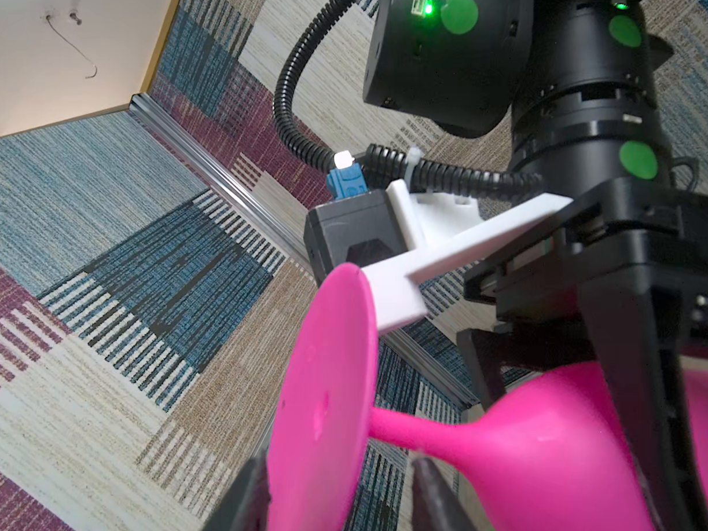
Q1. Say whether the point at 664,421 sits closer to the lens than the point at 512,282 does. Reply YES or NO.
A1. YES

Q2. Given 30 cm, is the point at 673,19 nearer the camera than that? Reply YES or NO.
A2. NO

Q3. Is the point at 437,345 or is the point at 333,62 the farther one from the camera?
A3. the point at 437,345

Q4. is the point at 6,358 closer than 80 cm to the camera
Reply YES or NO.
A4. YES

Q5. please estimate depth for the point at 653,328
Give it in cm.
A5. about 10.1 cm

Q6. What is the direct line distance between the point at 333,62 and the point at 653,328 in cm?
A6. about 66.0 cm

